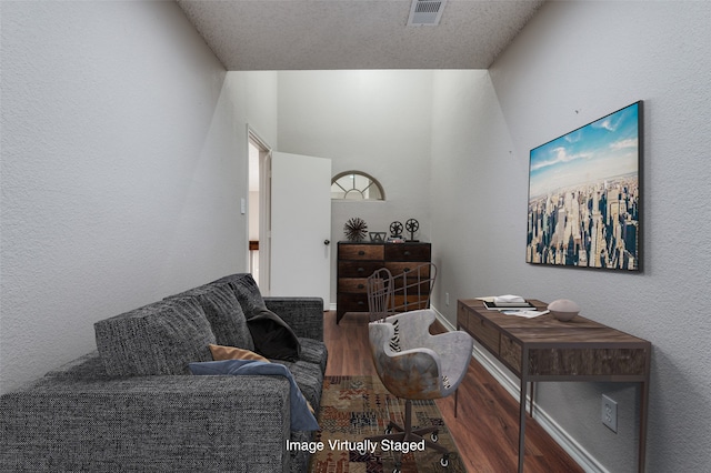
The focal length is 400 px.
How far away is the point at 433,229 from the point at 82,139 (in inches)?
171

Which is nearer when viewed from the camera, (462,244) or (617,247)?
(617,247)

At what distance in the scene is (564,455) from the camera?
79.4 inches

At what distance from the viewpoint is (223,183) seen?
3256 mm

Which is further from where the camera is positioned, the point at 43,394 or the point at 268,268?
the point at 268,268

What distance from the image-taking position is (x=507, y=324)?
176 centimetres

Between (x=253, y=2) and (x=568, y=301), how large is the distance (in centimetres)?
233

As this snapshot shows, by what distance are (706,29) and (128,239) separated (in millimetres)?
2368

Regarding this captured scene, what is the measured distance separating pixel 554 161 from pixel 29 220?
7.75ft

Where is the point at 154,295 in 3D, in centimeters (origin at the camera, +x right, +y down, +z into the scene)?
(-108, 32, 214)

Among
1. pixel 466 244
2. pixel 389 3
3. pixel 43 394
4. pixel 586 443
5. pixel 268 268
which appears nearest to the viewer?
pixel 43 394

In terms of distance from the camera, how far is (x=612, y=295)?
5.64 feet

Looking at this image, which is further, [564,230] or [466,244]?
[466,244]

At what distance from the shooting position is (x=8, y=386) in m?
1.25

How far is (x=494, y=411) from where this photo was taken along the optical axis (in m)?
2.49

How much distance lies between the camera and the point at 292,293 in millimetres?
4977

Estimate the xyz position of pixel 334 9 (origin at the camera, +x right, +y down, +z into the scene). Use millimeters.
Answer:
(-123, -1356, 2371)

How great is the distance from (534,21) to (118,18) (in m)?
2.33

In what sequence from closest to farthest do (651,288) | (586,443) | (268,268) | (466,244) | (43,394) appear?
(43,394), (651,288), (586,443), (466,244), (268,268)

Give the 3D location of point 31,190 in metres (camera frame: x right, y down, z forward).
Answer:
(-1.07, -0.15, 1.32)

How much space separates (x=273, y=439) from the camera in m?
1.10

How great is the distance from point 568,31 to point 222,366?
2338 millimetres

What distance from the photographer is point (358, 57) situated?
3016 millimetres
